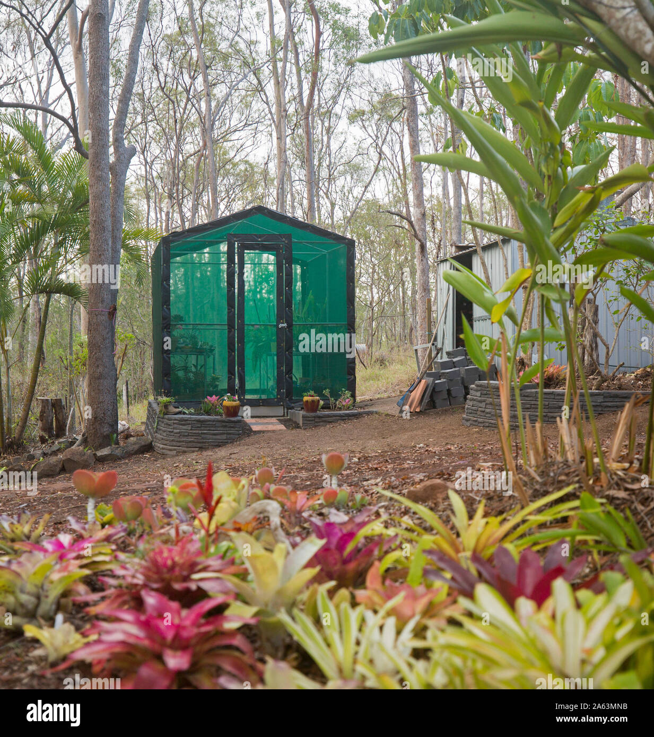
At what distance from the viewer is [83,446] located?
306 inches

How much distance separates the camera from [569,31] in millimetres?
1425

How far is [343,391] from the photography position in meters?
9.13

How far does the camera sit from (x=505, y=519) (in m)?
1.80

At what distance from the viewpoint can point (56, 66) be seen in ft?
26.5

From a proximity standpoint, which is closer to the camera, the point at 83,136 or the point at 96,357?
the point at 96,357

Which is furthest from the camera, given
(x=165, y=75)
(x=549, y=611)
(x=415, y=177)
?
(x=165, y=75)

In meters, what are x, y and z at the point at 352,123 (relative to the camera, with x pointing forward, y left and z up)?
(21.41, -0.94, 9.04)

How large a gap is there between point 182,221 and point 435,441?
14373mm

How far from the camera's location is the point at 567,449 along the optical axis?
6.46 ft

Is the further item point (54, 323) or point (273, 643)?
point (54, 323)

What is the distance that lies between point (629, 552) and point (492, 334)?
8.92 m

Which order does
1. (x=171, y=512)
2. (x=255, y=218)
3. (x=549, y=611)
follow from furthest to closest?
(x=255, y=218) > (x=171, y=512) > (x=549, y=611)

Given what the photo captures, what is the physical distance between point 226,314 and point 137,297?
521 inches

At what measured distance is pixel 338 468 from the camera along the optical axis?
7.06 feet

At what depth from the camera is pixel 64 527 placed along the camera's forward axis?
97.0 inches

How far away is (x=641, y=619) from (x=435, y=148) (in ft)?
69.3

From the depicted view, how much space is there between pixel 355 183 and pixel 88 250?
17.3 meters

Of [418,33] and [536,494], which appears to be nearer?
[536,494]

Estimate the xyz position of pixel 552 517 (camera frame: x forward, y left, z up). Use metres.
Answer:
(1.46, -0.57, -0.38)

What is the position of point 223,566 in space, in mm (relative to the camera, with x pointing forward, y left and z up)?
(1292, 231, -440)

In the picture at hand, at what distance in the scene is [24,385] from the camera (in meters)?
12.5

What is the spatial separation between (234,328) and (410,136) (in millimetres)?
6643
